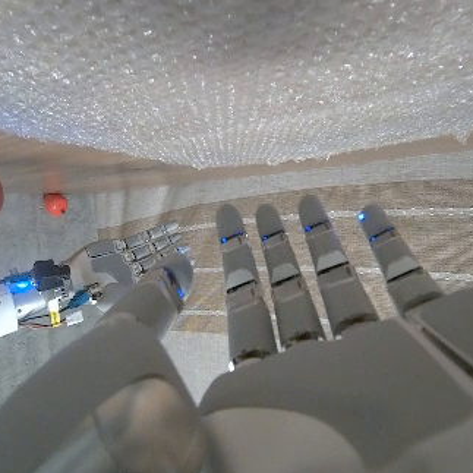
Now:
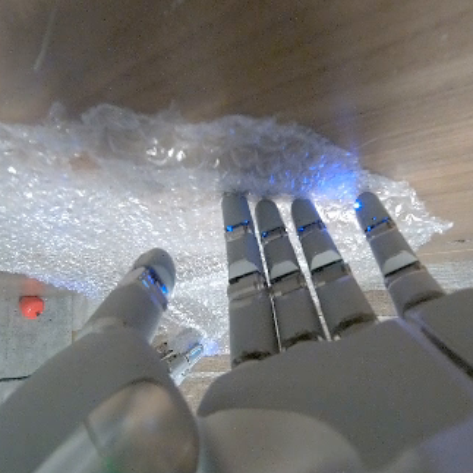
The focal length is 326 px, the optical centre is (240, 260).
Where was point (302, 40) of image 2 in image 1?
out of view
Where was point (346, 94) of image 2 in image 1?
out of view
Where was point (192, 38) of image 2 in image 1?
out of view
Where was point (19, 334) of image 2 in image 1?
[48, 231]
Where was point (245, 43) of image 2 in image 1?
out of view
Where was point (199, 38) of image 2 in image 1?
out of view
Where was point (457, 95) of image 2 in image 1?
out of view
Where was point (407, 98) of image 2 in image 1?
out of view
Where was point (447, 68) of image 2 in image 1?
out of view
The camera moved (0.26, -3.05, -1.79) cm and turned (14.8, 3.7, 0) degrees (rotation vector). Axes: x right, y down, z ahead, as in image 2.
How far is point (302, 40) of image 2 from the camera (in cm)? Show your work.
Same point in image 1: out of view, so can't triangulate
Estimated depth ~ 6.9 cm
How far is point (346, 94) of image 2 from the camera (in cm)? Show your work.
Same point in image 1: out of view, so can't triangulate
Estimated depth ~ 8.6 cm
